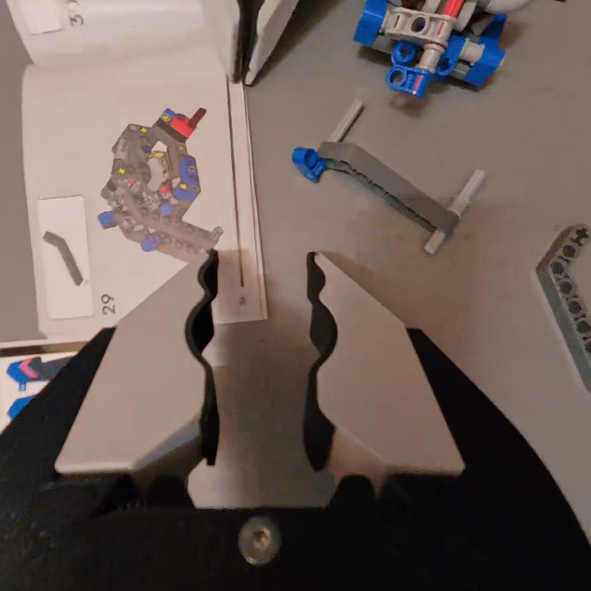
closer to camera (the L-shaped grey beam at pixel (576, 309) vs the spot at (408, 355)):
the spot at (408, 355)
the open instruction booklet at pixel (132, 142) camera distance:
6.4 inches
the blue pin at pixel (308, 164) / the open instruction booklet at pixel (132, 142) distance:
3.3 inches
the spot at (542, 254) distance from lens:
6.2 inches
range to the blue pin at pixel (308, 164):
6.0 inches
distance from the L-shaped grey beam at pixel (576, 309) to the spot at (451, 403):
4.2 inches
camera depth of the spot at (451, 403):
3.1 inches
